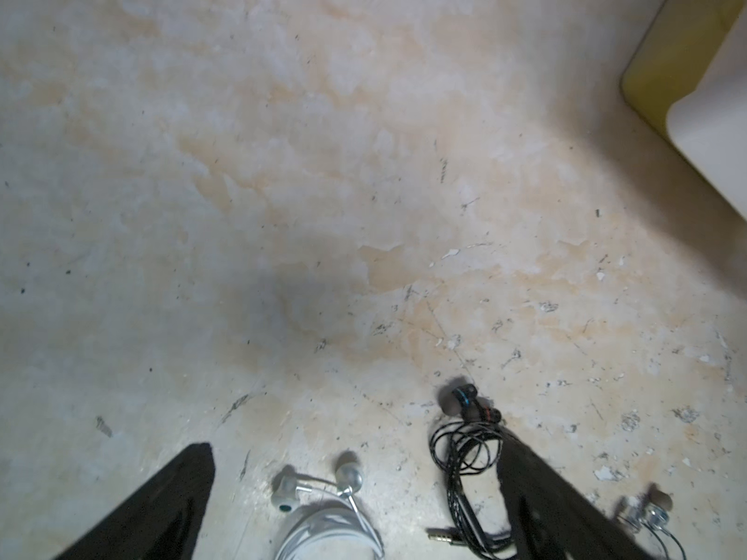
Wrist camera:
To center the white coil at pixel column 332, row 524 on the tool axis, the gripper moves 16 millimetres to the left and 100 millimetres down.
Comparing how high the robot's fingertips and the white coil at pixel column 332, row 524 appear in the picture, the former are higher.
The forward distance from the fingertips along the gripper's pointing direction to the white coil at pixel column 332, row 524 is 34 millimetres.
